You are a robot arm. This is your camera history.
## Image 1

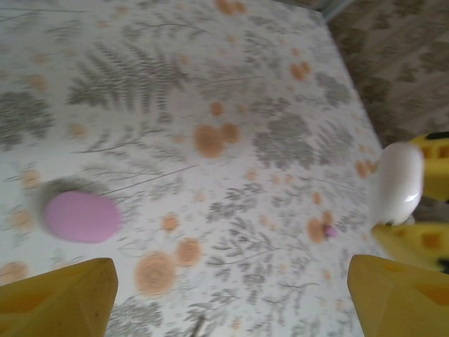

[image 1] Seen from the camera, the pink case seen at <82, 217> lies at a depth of 0.229 m.
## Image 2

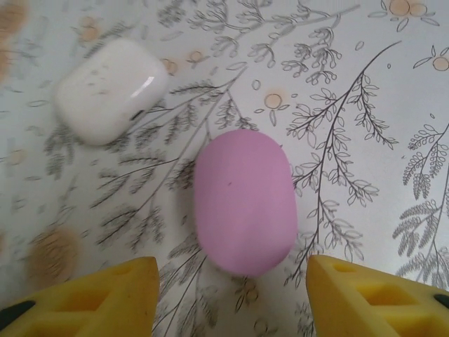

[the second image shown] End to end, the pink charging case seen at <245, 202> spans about 0.058 m.
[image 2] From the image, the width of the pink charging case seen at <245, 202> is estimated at 0.040 m.
